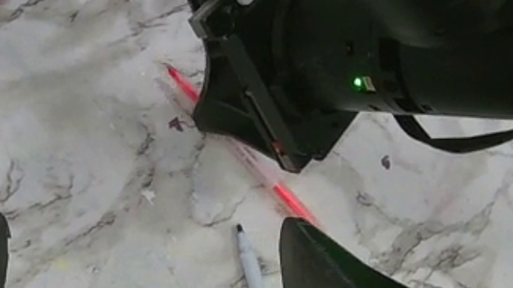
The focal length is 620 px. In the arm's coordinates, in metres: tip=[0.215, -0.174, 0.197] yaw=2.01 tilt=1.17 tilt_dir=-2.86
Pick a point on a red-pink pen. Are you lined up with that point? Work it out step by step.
Red-pink pen: pixel (280, 191)
Where the gripper would land if it went straight down: (30, 278)
Offset right in the picture ≈ 0.146 m
Offset up in the picture ≈ 0.055 m
Picture right, in the arm's axes = (cos(yaw), sin(yaw)) = (cos(2.01), sin(2.01)) = (-0.425, 0.905)
Picture up, in the arm's axes = (-sin(yaw), cos(yaw)) = (-0.905, -0.425)
Move = offset right · picture right + offset up · picture up = 0.146 · (-0.425, 0.905) + 0.055 · (-0.905, -0.425) = (-0.112, 0.109) m
Target = tip + move = (0.215, -0.174) + (-0.112, 0.109) = (0.103, -0.065) m
Length of the move = √((-0.112)² + 0.109²) = 0.156 m
Lined up (within 0.02 m)? 0.156 ≥ 0.02, so no
